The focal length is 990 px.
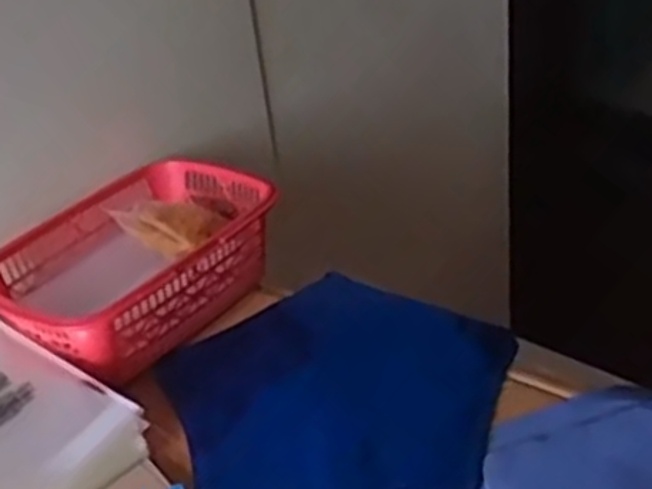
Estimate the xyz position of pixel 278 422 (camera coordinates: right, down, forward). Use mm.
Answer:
(-31, 117, 648)

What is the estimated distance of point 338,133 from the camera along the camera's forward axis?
4.626 ft

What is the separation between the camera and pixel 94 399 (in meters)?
0.64

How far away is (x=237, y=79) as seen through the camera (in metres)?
0.90

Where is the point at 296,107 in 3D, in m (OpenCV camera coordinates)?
(-0.042, -0.191, 1.378)

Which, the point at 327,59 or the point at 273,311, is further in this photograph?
the point at 327,59

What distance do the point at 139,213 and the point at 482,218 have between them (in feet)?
2.90

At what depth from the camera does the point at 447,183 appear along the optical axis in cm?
149.7

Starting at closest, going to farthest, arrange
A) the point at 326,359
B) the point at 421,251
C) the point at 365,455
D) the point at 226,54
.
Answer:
the point at 365,455, the point at 326,359, the point at 226,54, the point at 421,251

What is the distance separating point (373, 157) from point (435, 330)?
746 millimetres

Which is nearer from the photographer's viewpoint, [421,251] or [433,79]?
[433,79]

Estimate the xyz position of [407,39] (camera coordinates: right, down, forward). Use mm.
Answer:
(109, -275, 1321)

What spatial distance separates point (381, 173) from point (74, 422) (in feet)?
2.92

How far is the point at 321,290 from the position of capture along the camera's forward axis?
2.513 feet

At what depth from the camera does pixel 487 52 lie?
1.35 metres

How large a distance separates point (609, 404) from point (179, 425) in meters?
0.28

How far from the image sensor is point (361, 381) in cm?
69.1

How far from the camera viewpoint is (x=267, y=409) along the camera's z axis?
660 millimetres

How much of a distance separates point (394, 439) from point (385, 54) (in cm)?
80.6

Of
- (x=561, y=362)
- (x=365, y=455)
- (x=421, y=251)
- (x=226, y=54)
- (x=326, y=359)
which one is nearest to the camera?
(x=365, y=455)

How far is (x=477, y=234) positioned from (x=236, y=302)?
84.9cm

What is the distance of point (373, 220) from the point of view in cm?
149.5
